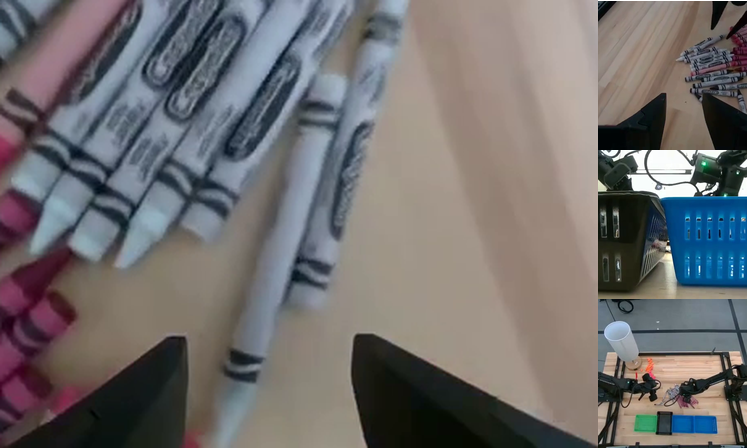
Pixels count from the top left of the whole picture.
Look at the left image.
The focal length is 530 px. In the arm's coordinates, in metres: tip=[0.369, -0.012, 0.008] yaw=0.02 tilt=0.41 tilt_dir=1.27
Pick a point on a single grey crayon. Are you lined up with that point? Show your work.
Single grey crayon: pixel (270, 300)
Spot straight below the gripper: (260, 342)
Offset right in the picture ≈ 0.001 m
Offset up in the picture ≈ 0.010 m
Picture right, in the arm's axes = (cos(yaw), sin(yaw)) = (cos(0.02), sin(0.02)) = (1.000, 0.020)
Picture up, in the arm's axes = (-sin(yaw), cos(yaw)) = (-0.020, 1.000)
Move = offset right × picture right + offset up × picture up = 0.001 × (1.000, 0.020) + 0.010 × (-0.020, 1.000) = (0.001, 0.010) m
Target = tip + move = (0.369, -0.012) + (0.001, 0.010) = (0.370, -0.002) m
Distance to move = √(0.001² + 0.010²) = 0.010 m
Lined up (within 0.02 m)? 0.010 < 0.02, so yes
